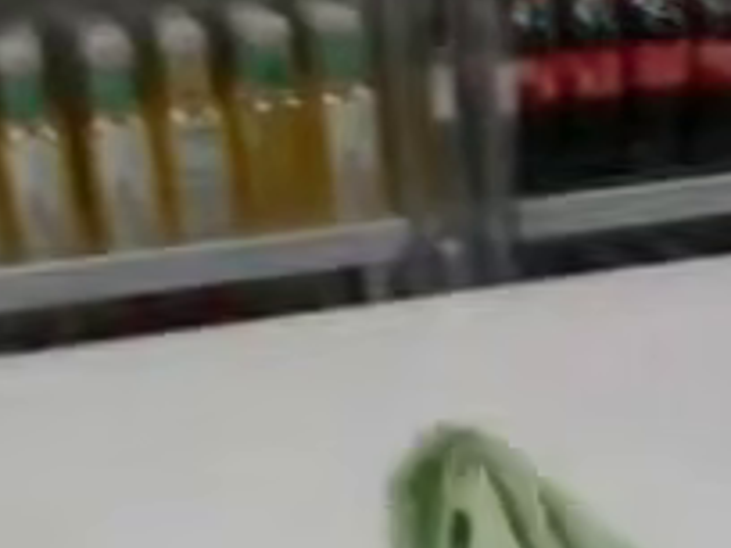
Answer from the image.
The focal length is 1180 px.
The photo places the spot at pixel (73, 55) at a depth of 1134 mm.
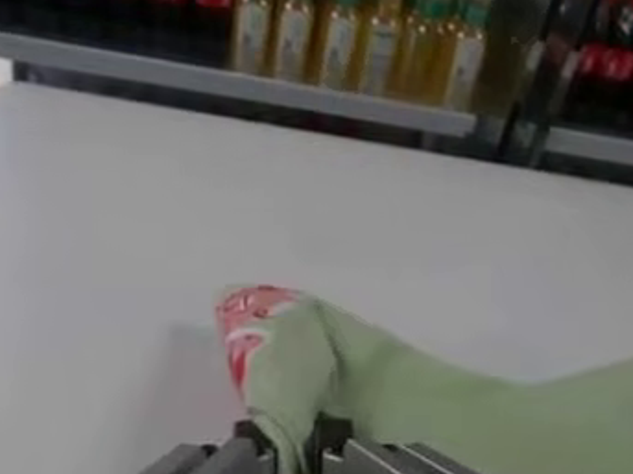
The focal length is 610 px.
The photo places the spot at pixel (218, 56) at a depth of 1006 mm.
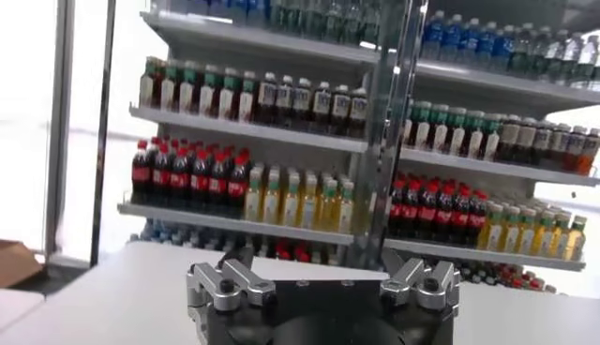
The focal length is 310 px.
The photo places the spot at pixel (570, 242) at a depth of 1232 mm.
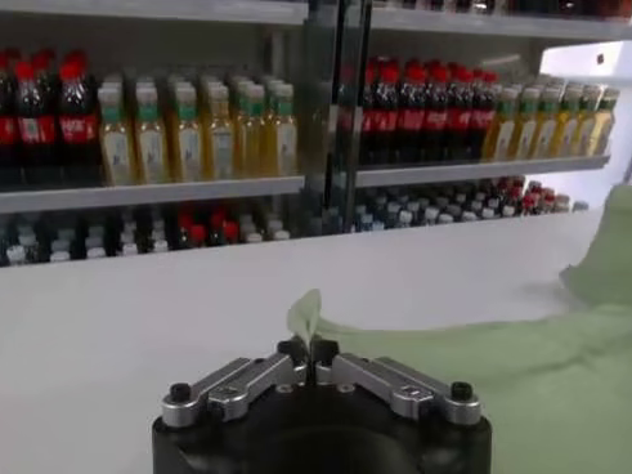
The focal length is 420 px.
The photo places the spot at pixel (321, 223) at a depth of 957 mm.
